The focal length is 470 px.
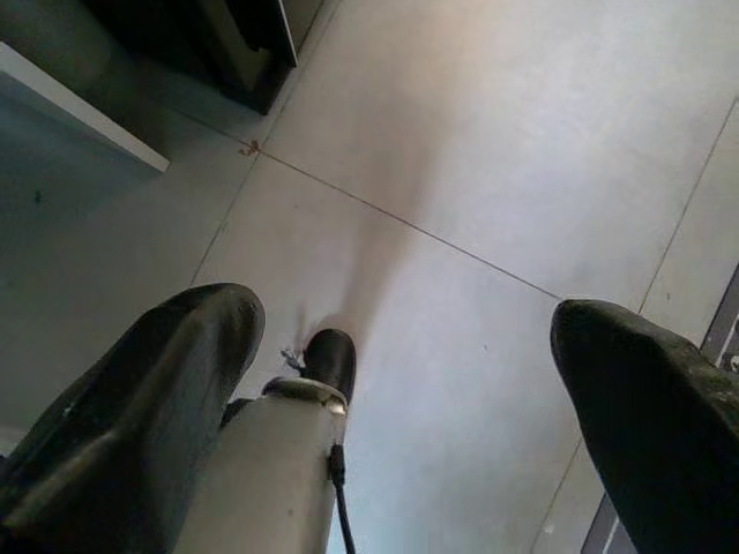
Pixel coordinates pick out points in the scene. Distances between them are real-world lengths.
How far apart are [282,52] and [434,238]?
330mm

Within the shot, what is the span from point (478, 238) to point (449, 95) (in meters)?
0.208

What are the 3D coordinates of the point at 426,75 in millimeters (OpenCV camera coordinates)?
(81, -278, 661)

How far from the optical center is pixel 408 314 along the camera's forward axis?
2.123ft

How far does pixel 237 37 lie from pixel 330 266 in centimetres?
30.3

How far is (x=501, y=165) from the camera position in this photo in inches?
26.07

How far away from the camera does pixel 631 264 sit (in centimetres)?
66.0

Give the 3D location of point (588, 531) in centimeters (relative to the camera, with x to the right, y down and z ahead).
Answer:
(30.6, 36.5, 65.0)

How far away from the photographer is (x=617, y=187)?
670 mm

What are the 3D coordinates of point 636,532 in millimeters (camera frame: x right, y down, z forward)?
(42, 41, 73)

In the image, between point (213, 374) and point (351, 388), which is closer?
point (213, 374)

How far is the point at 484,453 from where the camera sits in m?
0.643

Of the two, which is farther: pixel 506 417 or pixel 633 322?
pixel 506 417

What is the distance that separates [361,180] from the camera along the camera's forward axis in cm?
66.0

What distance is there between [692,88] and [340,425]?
717mm

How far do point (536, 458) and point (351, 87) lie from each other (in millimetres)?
582

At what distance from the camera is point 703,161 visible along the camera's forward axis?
0.680m

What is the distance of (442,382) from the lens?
2.111 ft

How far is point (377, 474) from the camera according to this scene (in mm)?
642

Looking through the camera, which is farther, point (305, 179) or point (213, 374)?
point (305, 179)

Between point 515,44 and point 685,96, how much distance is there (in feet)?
0.860
